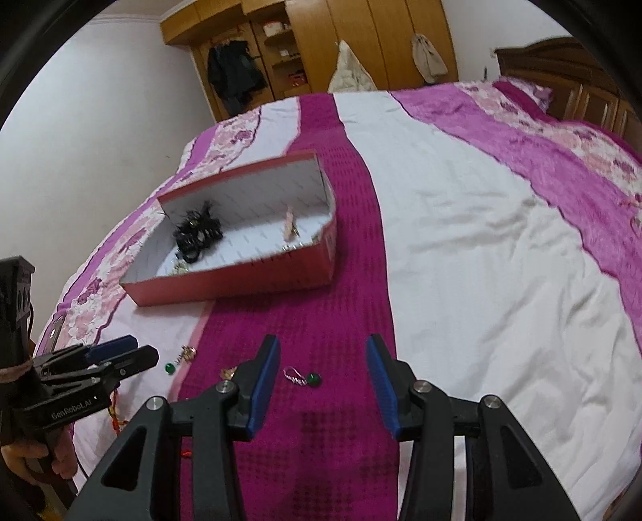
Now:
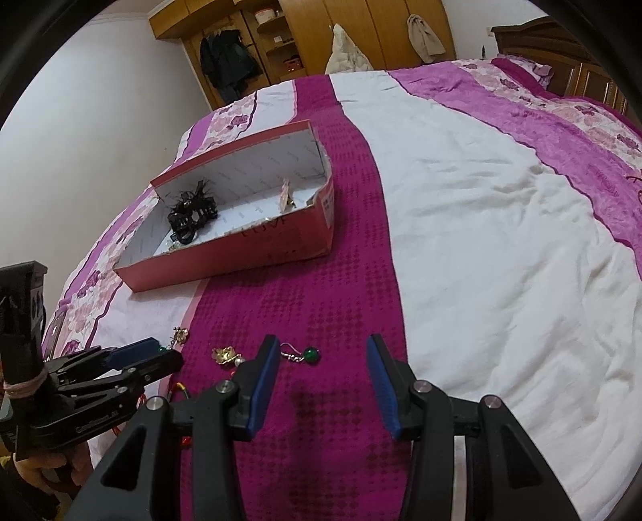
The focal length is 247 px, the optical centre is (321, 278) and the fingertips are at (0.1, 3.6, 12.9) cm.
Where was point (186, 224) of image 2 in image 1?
[192, 244]
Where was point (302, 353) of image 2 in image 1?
[305, 377]
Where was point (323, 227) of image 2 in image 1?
[325, 260]
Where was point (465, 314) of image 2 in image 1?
[451, 346]
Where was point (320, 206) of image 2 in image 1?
[324, 242]
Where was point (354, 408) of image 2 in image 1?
[351, 426]
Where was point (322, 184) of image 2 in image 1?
[324, 214]
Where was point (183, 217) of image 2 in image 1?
[189, 238]
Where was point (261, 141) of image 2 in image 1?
[268, 168]
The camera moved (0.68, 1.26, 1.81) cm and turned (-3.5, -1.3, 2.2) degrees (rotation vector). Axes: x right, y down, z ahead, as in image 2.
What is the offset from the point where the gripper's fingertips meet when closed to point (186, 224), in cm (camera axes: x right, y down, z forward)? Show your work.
Match in image 1: (192, 244)
Lens distortion: too large to triangulate
Depth: about 28.4 cm
Right of the camera: about -17.7 cm
Down from the camera: about -7.1 cm
From the fingertips = (right, down, depth) - fingertips = (-17.7, -7.1, 28.4) - (0.1, 3.6, 12.9) = (-17.8, -10.7, 15.5) cm
If I closed now, would that point be between the fingertips? no
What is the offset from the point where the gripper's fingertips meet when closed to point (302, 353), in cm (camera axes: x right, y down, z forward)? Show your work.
Match in image 1: (305, 377)
Lens distortion: too large to triangulate
Depth: about 15.0 cm
Right of the camera: about -1.2 cm
Down from the camera: about 4.8 cm
From the fingertips = (right, down, depth) - fingertips = (-1.2, 4.8, 15.0) - (0.1, 3.6, 12.9) = (-1.3, 1.2, 2.1) cm
If I closed now, would that point be between the fingertips? no
